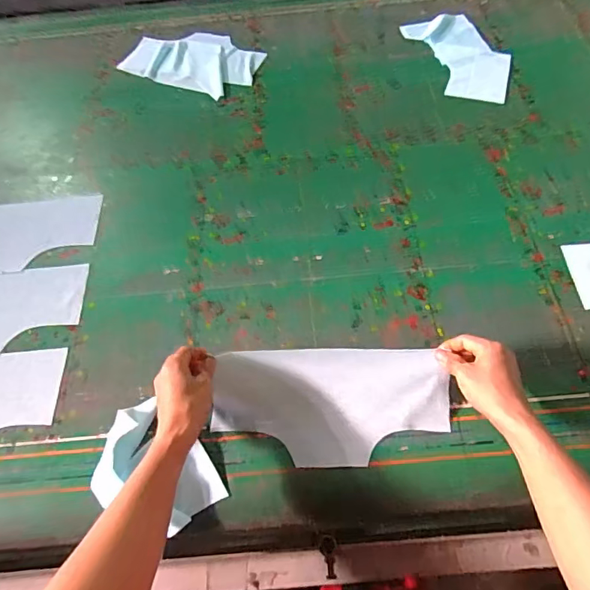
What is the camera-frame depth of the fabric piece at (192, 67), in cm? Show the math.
Edges: (136, 46), (253, 81)
Physical span parallel to the image plane ≈ 27.1 cm
Span in the image = sqrt((253 - 136)^2 + (81 - 46)^2) = 122 px
Focal length ≈ 470 px
Depth = focal length * physical span / span in the image = 470 * 27.1 / 122 = 104.4 cm
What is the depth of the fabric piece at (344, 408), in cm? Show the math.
Edges: (213, 408), (449, 408)
Physical span parallel to the image plane ≈ 30.1 cm
Span in the image = 449 - 213 = 236 px
Depth = focal length * physical span / span in the image = 470 * 30.1 / 236 = 59.9 cm
